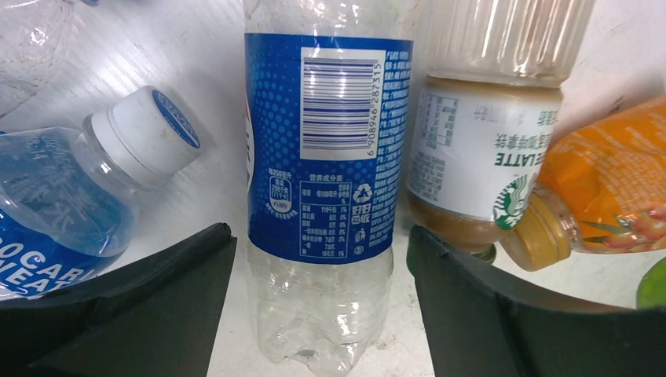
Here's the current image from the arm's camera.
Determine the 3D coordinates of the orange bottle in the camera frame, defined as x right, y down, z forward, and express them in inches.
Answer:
(4.6, 0.3, 5.8)
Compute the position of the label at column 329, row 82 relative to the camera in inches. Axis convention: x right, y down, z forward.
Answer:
(0.0, -1.3, 3.9)
